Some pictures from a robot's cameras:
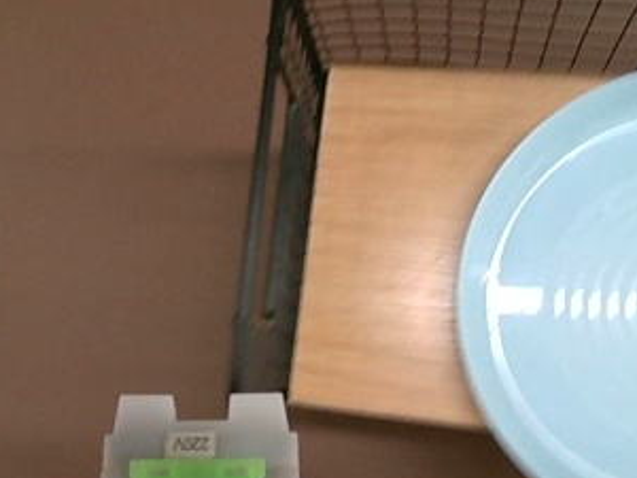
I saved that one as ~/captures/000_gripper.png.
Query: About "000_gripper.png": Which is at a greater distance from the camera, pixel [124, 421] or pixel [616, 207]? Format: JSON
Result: {"result": "pixel [616, 207]"}
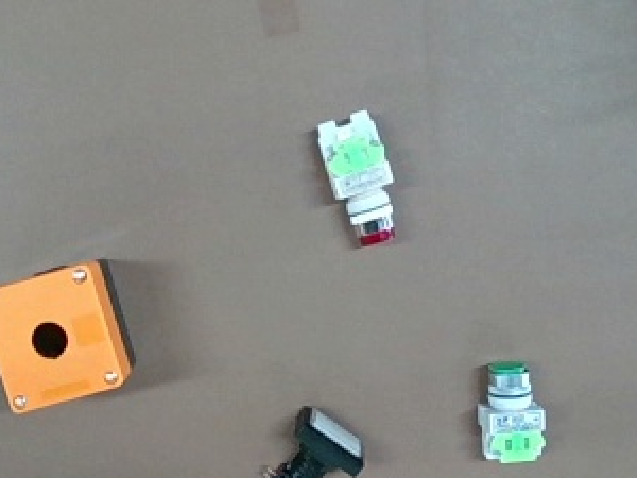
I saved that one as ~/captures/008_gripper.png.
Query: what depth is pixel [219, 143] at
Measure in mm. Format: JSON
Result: {"result_mm": 545}
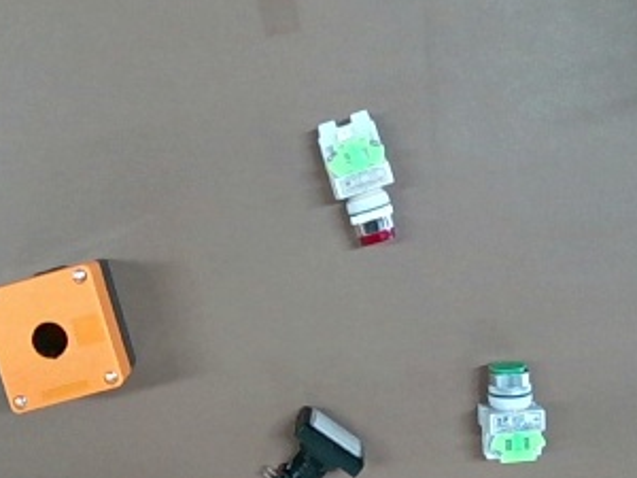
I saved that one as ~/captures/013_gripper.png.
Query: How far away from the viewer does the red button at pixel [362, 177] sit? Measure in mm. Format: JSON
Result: {"result_mm": 527}
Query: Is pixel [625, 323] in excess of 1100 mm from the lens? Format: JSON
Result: {"result": false}
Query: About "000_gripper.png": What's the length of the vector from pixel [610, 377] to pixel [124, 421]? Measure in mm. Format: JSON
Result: {"result_mm": 237}
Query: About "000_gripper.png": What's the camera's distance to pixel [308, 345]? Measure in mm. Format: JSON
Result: {"result_mm": 350}
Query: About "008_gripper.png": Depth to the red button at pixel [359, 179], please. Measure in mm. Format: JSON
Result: {"result_mm": 528}
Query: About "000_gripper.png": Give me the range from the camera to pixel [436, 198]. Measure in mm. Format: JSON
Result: {"result_mm": 355}
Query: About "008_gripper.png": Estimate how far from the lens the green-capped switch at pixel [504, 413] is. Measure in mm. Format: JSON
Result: {"result_mm": 545}
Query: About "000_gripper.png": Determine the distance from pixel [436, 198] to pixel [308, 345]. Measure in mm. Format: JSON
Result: {"result_mm": 82}
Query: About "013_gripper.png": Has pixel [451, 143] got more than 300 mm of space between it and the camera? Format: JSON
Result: {"result": true}
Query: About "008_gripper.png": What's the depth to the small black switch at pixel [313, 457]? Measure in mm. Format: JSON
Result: {"result_mm": 541}
